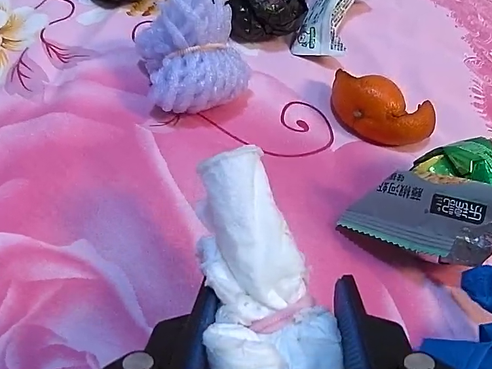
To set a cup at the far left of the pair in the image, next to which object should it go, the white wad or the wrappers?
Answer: the white wad
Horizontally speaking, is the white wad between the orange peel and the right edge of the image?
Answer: no
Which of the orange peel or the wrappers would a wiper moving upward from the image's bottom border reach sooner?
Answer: the wrappers
